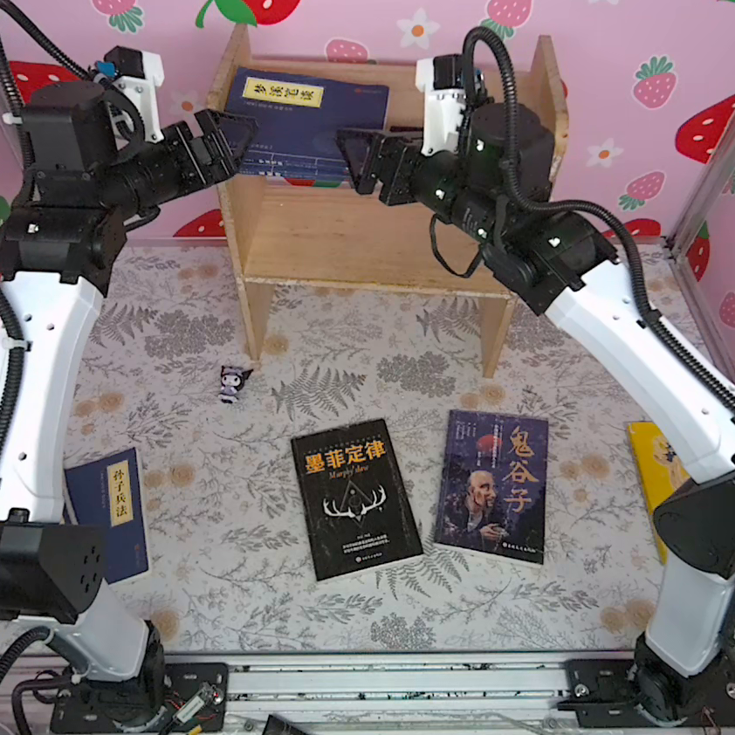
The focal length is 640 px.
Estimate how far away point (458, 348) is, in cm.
108.9
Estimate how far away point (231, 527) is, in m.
0.890
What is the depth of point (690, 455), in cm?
49.0
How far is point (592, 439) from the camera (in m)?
0.977
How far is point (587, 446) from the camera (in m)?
0.966
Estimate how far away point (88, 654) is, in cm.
56.8
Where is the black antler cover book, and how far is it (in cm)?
(357, 511), 88.6 cm
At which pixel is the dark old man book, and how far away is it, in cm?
(492, 492), 90.6 cm
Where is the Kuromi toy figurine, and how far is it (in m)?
(230, 381), 1.009 m
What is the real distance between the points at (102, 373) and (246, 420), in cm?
26.0
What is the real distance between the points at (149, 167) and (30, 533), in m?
0.327
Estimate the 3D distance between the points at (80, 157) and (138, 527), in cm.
56.8
